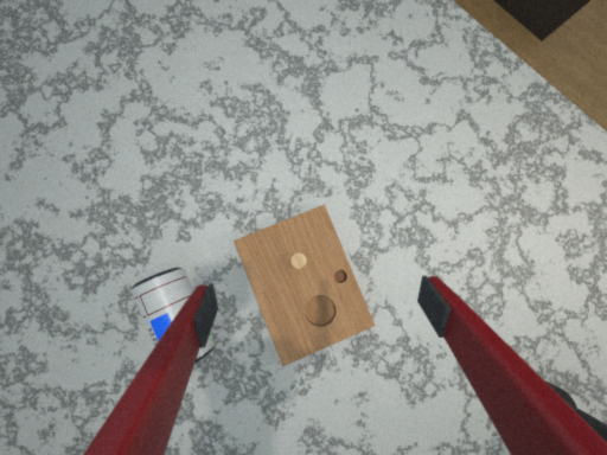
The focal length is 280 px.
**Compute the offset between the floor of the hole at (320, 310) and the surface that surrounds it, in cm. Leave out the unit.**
1.4

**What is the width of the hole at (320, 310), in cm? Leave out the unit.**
4.5

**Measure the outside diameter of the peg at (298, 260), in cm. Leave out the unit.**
2.2

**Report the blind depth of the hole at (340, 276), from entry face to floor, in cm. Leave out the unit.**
2.0

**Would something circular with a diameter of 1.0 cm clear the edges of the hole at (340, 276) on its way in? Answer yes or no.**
Yes.

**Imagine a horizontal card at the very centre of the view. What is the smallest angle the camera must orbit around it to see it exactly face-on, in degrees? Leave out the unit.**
6

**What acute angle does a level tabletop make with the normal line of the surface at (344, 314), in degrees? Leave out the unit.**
90

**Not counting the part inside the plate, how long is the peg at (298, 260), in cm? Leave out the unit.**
1.1

